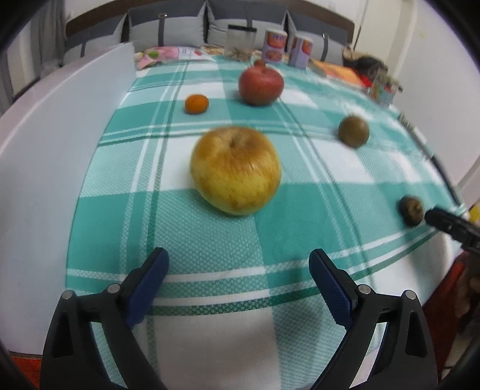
Hey, how wide's the yellow apple located at [236, 170]? Roughly is fine. -> Maybe 61 millimetres.
Which is the more faraway one, the green-and-white checked cloth located at [300, 215] or the book located at [339, 71]? -> The book is the farther one.
What's the distance from my viewpoint to the yellow apple located at [236, 170]? Roughly is fine. -> Maybe 108 millimetres.
